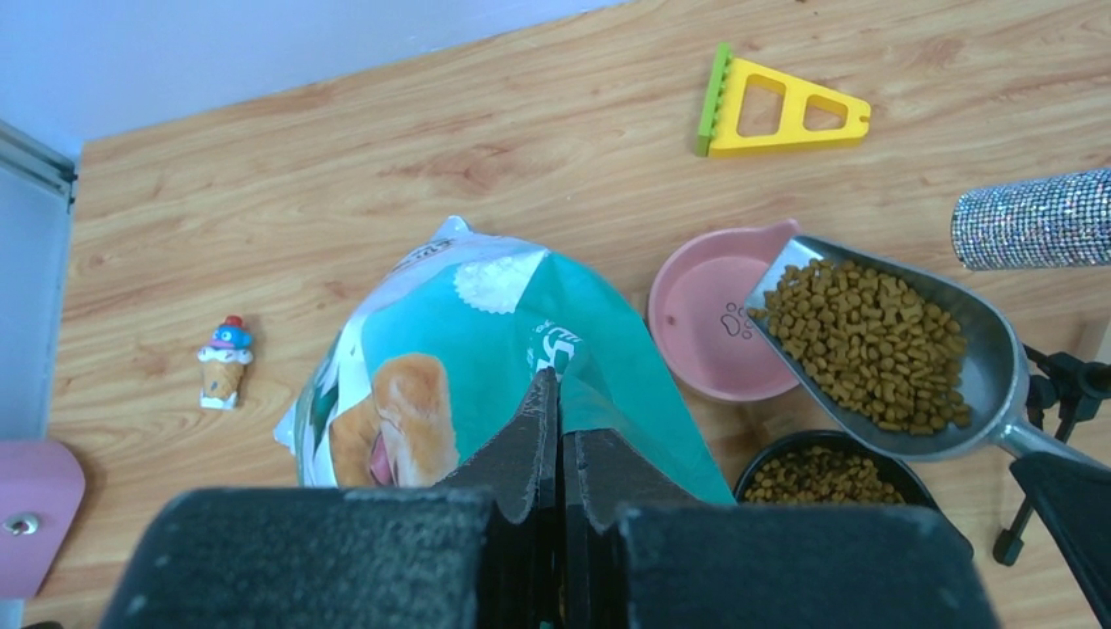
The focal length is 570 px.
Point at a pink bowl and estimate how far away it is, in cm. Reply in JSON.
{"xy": [719, 357], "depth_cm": 41.5}
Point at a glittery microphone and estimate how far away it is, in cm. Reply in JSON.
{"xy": [1031, 223], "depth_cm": 23.0}
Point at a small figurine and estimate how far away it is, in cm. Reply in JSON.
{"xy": [225, 357], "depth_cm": 47.0}
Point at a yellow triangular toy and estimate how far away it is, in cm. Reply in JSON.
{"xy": [723, 143], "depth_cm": 47.7}
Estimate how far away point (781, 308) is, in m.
0.311
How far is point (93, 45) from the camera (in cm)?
50.7
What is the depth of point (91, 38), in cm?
50.1
